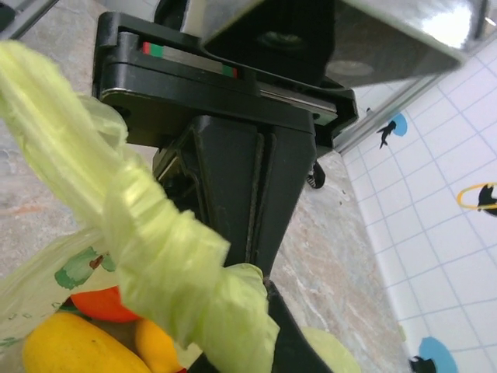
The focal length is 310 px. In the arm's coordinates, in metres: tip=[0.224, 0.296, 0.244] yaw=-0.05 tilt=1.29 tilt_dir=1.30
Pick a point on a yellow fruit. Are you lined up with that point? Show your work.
Yellow fruit: pixel (67, 345)
Going straight down, the gripper lands: below the image
Error right in the image ≈ -0.022 m
Error up in the image ≈ 0.026 m
Image right, in the arm's axes = (cos(yaw), sin(yaw)) = (cos(-0.05), sin(-0.05)) = (0.999, -0.050)
Image up, in the arm's axes = (-sin(yaw), cos(yaw)) = (0.050, 0.999)
Move = error right × image right + error up × image up = -0.022 × (0.999, -0.050) + 0.026 × (0.050, 0.999) = (-0.021, 0.027) m
New position = tip + move = (0.224, 0.296) + (-0.021, 0.027) = (0.203, 0.323) m
Distance to move = √((-0.021)² + 0.027²) = 0.034 m
Lined up (within 0.02 m)? 0.034 ≥ 0.02, so no
